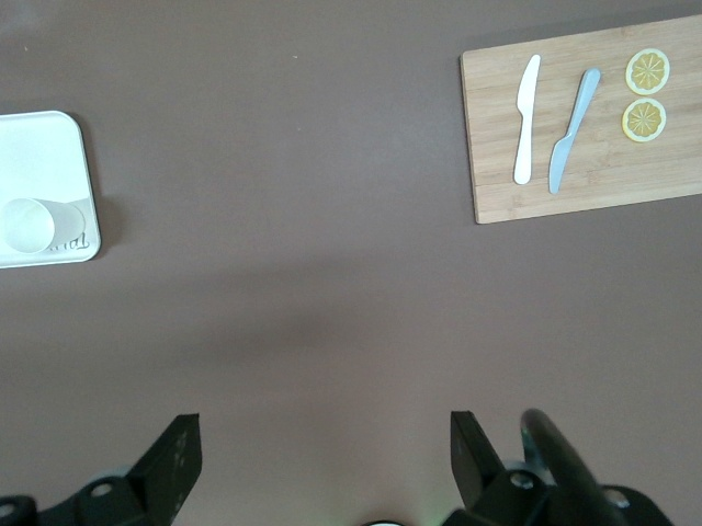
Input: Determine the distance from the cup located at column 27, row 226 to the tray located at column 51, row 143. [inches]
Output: They're about 5.3 inches apart.
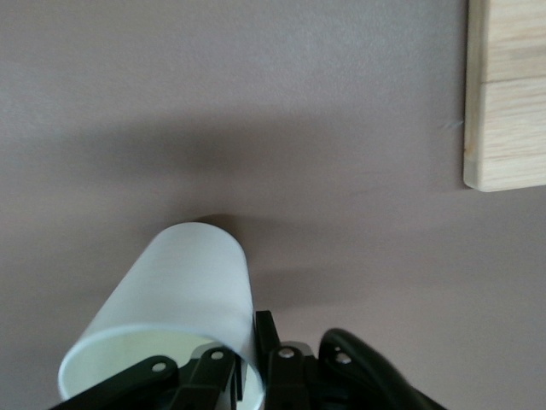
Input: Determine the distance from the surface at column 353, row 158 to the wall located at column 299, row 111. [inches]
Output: They're about 1.5 inches apart.
